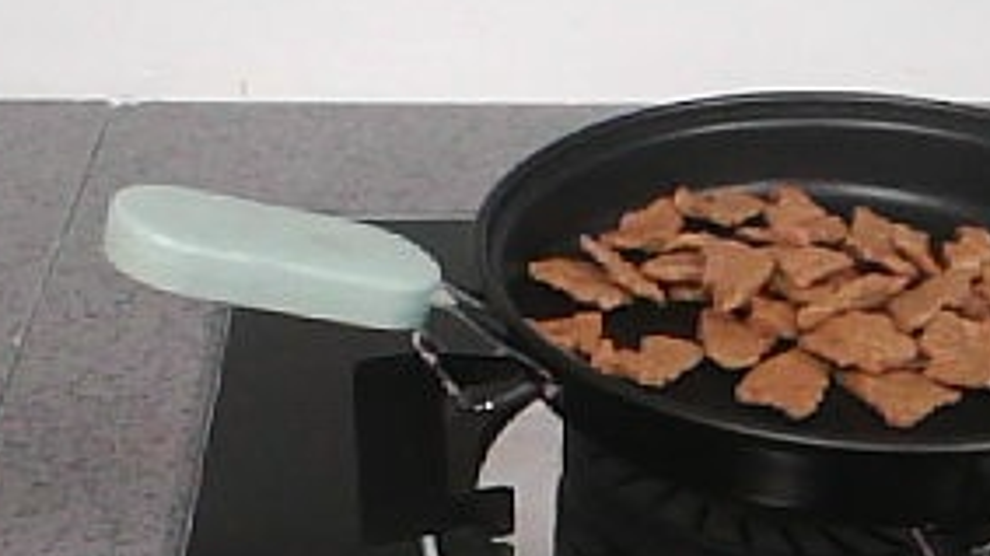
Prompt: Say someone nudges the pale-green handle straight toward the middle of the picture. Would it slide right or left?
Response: right

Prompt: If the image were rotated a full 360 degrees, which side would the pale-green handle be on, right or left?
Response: left

